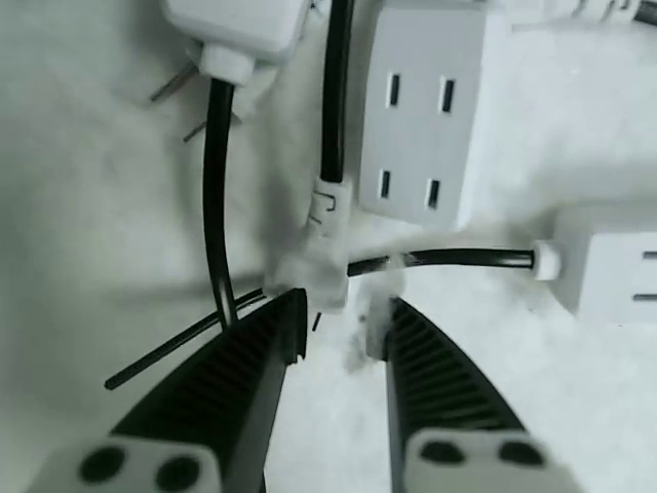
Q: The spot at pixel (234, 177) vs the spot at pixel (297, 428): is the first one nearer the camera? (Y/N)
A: Y
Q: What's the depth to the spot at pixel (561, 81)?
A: 12.1 cm
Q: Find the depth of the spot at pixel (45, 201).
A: 13.5 cm
